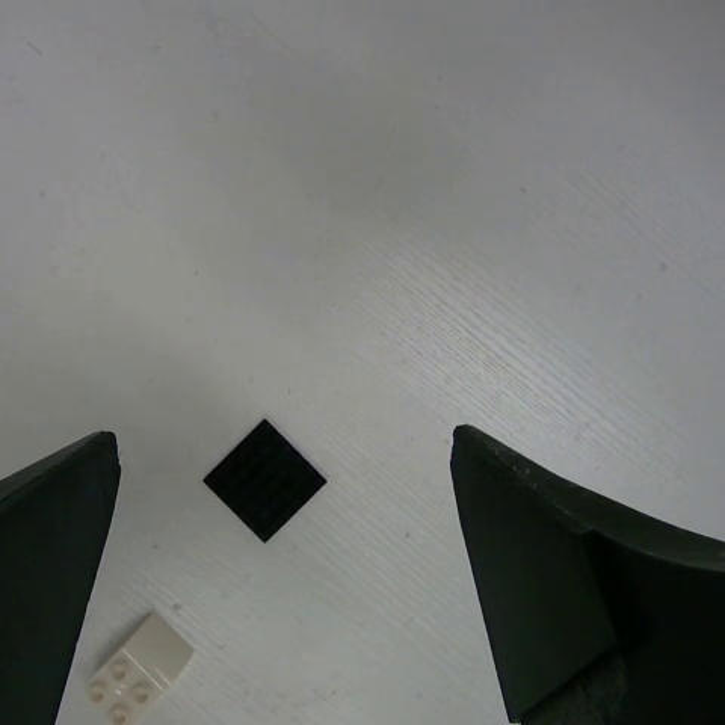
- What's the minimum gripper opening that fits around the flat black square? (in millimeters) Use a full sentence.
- The flat black square measures 48 millimeters across.
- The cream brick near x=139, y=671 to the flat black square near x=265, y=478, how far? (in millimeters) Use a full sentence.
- The estimated distance from the flat black square to the cream brick is 116 millimeters.
